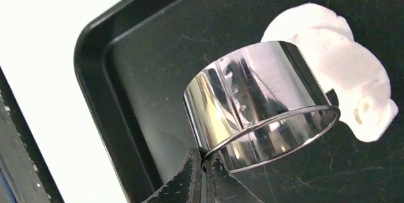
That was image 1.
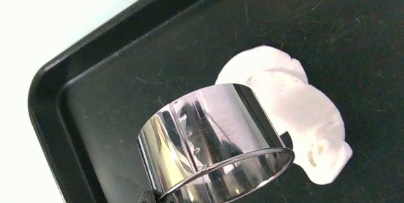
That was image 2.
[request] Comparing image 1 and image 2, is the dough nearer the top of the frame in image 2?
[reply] no
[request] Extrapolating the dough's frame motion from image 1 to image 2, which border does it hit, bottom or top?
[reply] bottom
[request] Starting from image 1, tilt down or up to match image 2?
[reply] up
